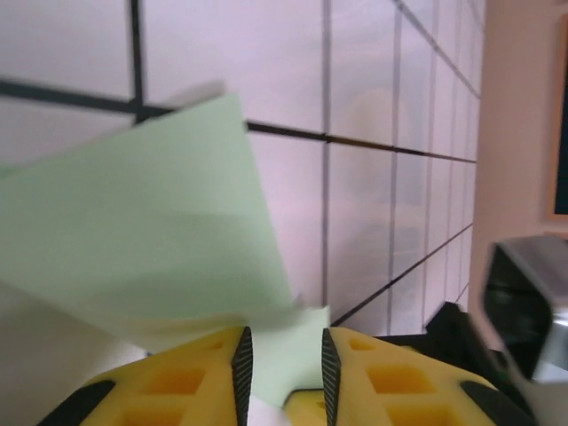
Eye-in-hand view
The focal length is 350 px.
- Estimate depth: the paper seen at column 142, row 239.
- 96 millimetres.
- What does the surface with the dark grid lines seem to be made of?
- White tiles
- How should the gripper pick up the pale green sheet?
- Pinch it gently by a raised edge so it doesn't crumple or tear.
- Give me the direct distance from pixel column 475, row 52 to the paper seen at column 142, row 239.
- 563 millimetres.
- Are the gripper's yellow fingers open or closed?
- They are open, with a gap between their dark tips.
